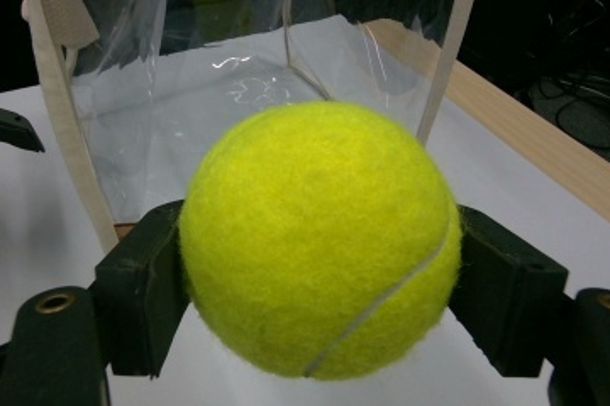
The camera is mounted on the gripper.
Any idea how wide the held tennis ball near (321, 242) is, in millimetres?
I'd put it at 60 mm.

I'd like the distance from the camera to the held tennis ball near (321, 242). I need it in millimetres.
Its depth is about 67 mm.

